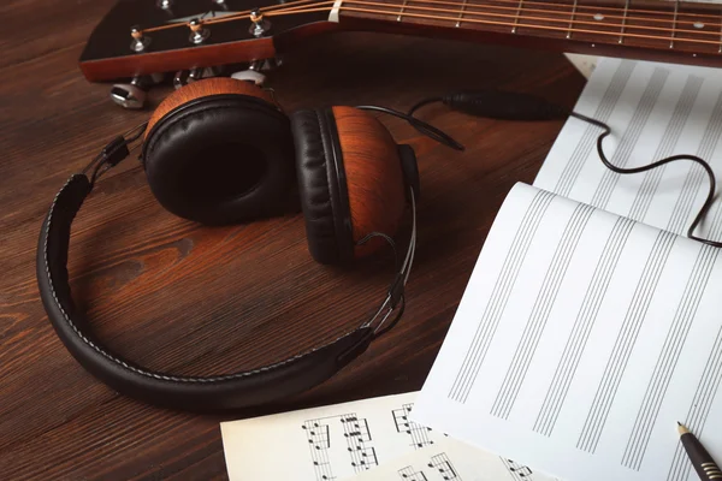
The maximum extent of the wooden headphone ear cup at (370, 177) is roughly 75 mm.
The maximum extent of the ear cushion at (323, 186) is roughly 81 mm.
The maximum extent of the headphone ear cup at (347, 182) is roughly 81 mm.
In camera coordinates, the ear cushion at (323, 186) has a depth of 598 mm.
